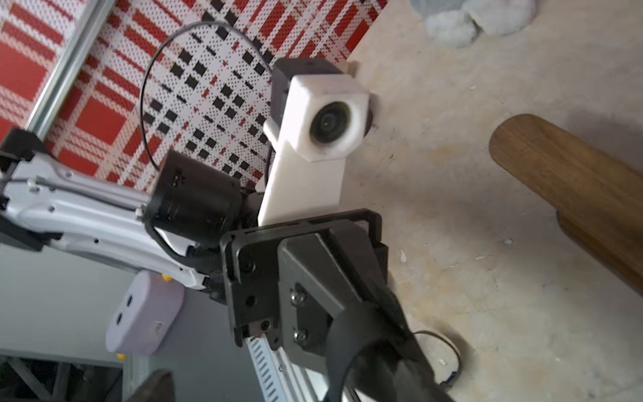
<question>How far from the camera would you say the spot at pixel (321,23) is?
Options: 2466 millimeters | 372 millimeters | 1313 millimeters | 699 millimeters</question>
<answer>699 millimeters</answer>
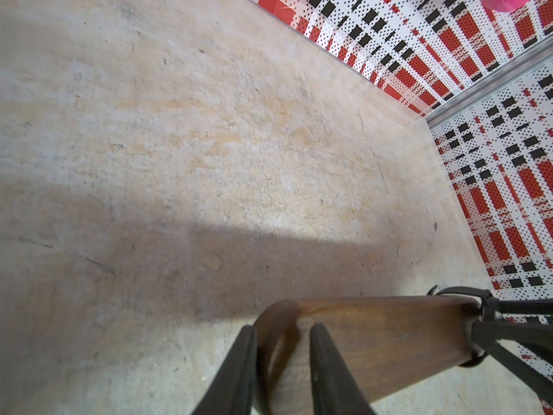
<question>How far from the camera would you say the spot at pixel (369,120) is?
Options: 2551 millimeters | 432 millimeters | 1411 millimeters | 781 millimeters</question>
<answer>432 millimeters</answer>
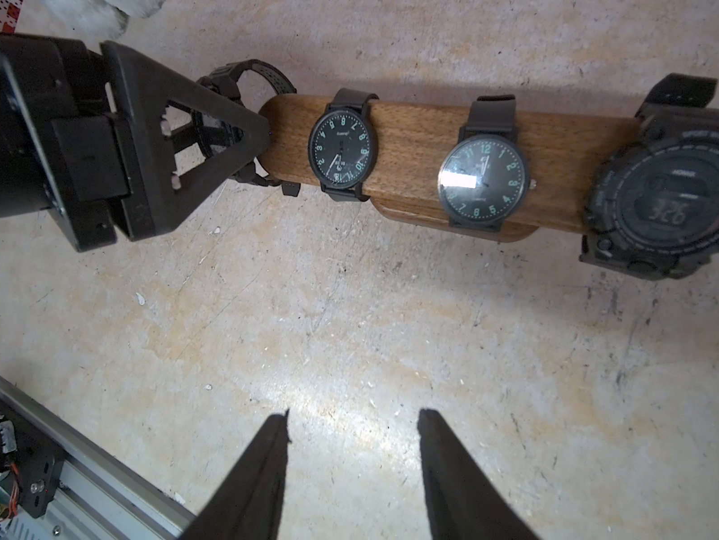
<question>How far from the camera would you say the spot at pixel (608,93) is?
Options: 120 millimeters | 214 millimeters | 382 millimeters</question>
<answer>214 millimeters</answer>
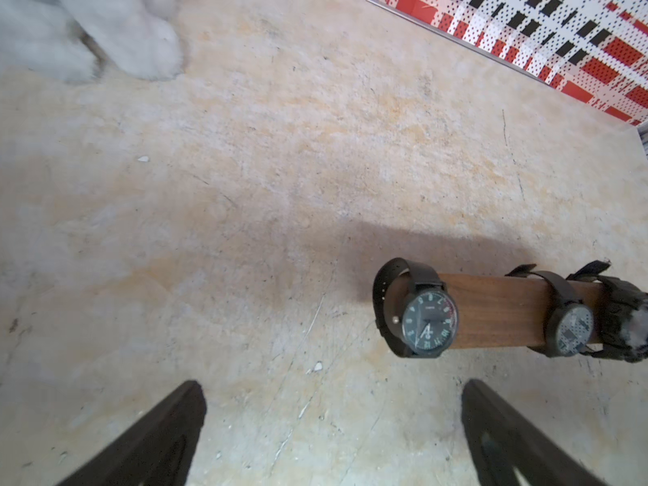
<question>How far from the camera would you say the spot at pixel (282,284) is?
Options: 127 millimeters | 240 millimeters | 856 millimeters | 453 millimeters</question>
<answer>240 millimeters</answer>
